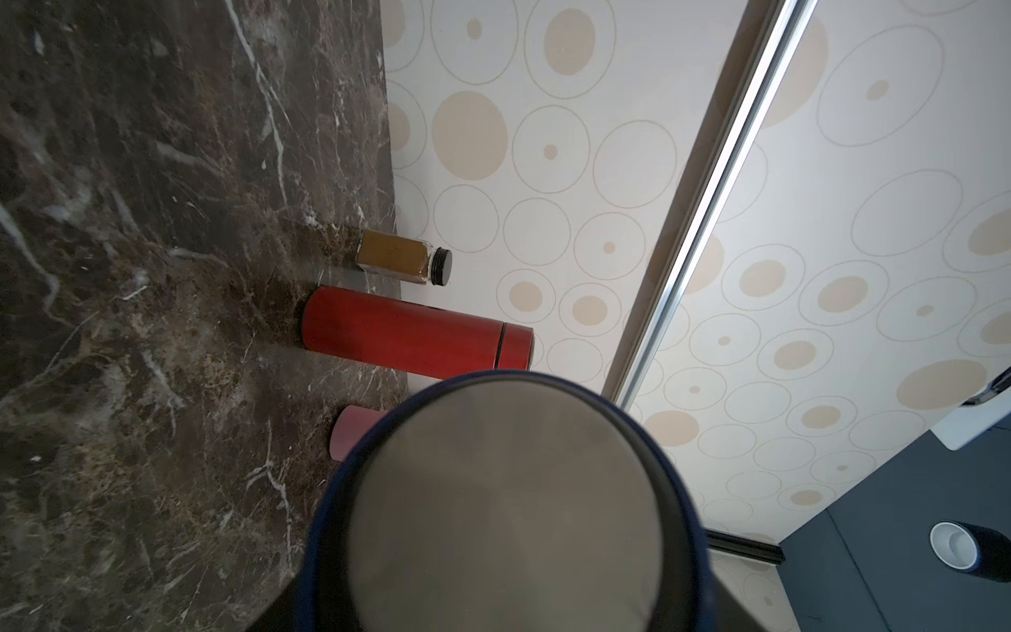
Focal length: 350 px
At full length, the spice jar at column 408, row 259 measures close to 112 millimetres.
